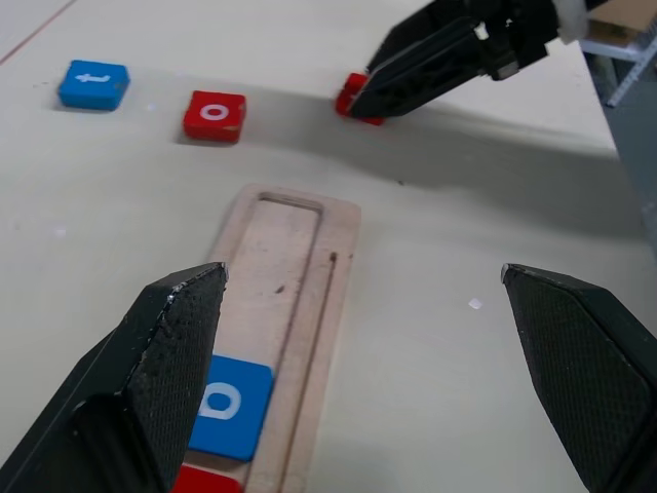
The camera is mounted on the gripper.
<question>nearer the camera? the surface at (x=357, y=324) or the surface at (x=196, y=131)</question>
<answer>The surface at (x=357, y=324) is closest.</answer>
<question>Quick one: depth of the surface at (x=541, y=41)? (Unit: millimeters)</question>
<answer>Looks like 189 mm.</answer>
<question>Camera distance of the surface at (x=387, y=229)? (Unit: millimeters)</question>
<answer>The camera is 195 mm from the surface at (x=387, y=229).</answer>
